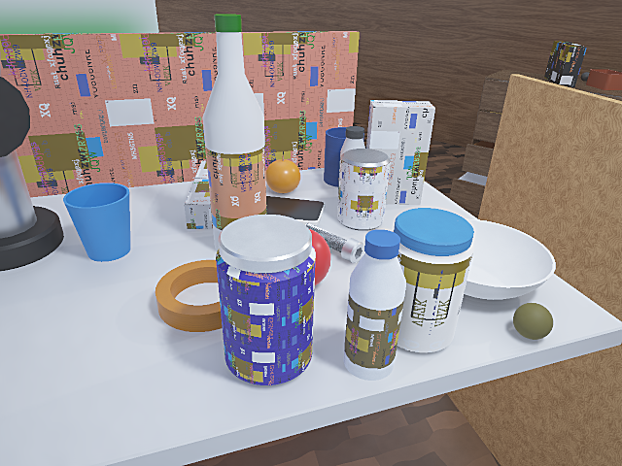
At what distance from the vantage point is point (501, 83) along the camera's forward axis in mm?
2087

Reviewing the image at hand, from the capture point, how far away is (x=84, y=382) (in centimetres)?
43.2

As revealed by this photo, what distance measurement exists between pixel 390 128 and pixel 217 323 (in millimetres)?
417

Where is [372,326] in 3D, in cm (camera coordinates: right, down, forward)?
(5.5, 8.4, 40.9)

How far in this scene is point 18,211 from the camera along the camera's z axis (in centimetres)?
59.4

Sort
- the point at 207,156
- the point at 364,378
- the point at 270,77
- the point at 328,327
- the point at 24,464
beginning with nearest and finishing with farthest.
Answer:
the point at 24,464
the point at 364,378
the point at 328,327
the point at 207,156
the point at 270,77

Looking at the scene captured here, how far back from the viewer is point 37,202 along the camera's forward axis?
2.508 feet

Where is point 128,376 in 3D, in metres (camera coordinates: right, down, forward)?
(-0.176, 0.138, 0.439)

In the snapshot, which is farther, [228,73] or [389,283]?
[228,73]

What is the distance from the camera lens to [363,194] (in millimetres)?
671

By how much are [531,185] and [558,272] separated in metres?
0.190

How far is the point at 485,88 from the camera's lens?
2.141m

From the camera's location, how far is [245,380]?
0.428m

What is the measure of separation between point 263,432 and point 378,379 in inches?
4.69

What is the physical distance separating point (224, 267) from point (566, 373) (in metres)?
0.877

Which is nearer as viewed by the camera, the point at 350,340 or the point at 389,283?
the point at 389,283

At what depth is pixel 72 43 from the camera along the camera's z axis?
3.008 feet

